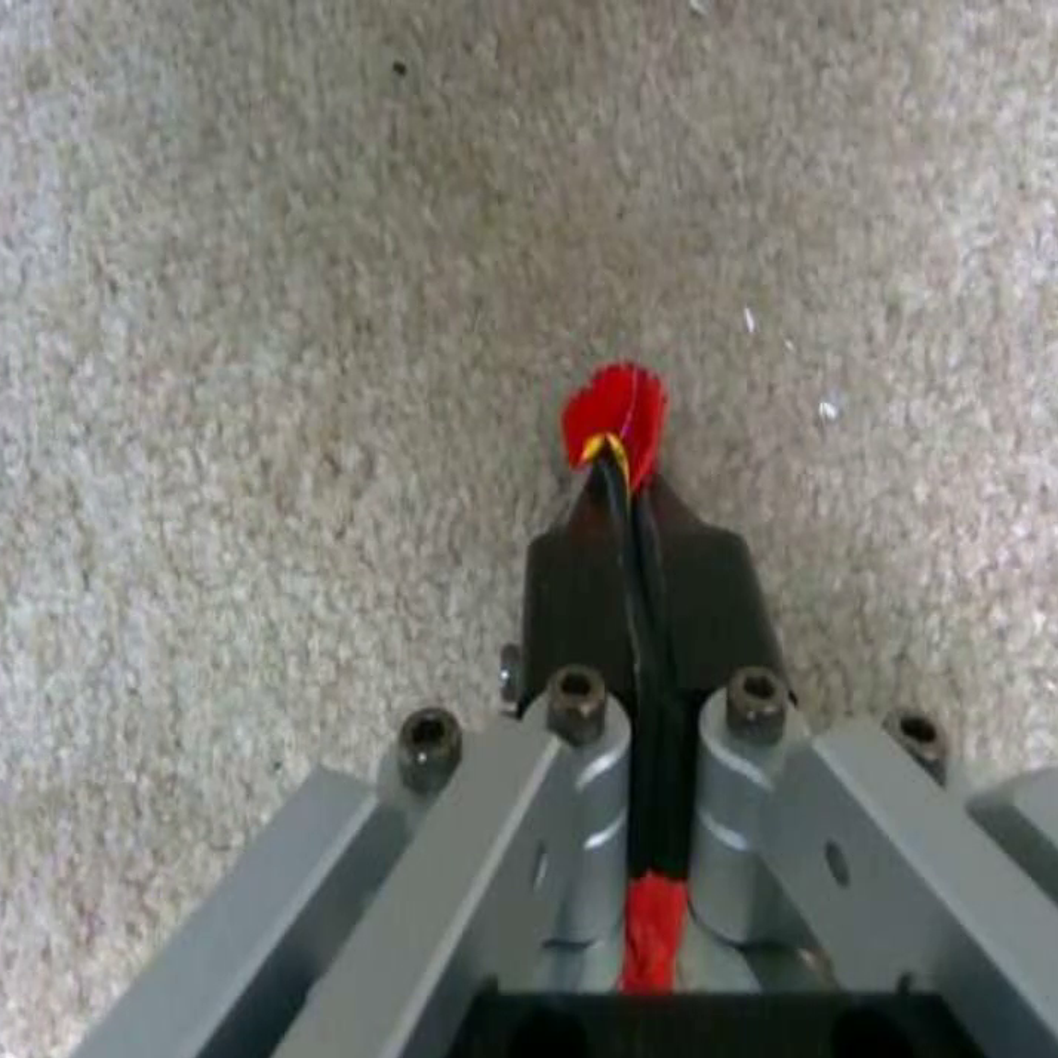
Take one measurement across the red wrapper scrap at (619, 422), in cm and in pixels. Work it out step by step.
Actual span ≈ 1.7 cm
Opposite edges: (566, 401), (659, 438)
Span in pixels = √((659 − 566)² + (438 − 401)²) = 100 px
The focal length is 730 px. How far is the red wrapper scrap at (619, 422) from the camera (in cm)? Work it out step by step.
Depth = focal length × actual span ÷ span in pixels = 730 × 1.7 ÷ 100 = 12.4 cm
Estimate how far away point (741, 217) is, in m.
0.131
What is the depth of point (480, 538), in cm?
13.2
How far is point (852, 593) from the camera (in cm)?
12.7
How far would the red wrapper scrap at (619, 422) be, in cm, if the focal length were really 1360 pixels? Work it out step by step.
Depth = focal length × actual span ÷ span in pixels = 1360 × 1.7 ÷ 100 = 23.1 cm
